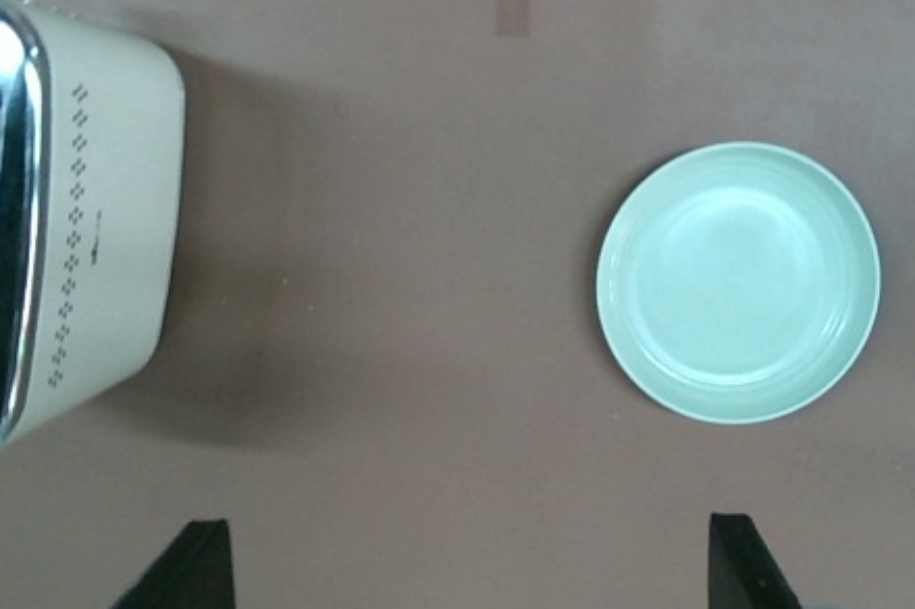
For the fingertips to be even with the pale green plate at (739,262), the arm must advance 0.413 m.
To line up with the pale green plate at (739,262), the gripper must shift right.
